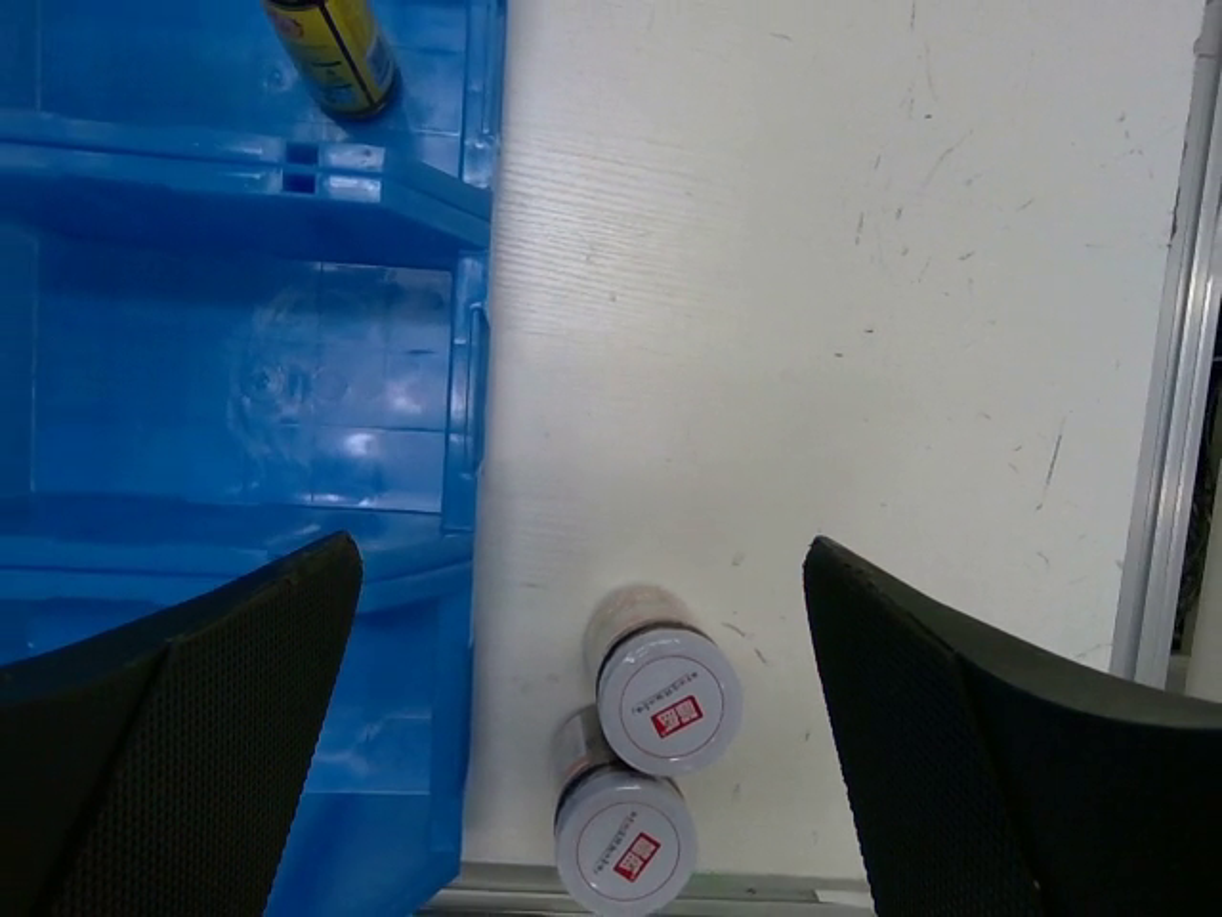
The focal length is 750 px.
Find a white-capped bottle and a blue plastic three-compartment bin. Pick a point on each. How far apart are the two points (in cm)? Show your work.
White-capped bottle: pixel (669, 688), depth ≈ 31.3 cm
Blue plastic three-compartment bin: pixel (243, 277), depth ≈ 37.2 cm
Difference in the image plane ≈ 28.1 cm
Depth difference = 37.2 - 31.3 = 5.9 cm
Distance = √(difference in the image plane² + depth difference²) = √(28.1² + 5.9²) = 28.7 cm
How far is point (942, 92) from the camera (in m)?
0.406
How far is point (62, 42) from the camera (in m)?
0.358
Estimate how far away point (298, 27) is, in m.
0.286
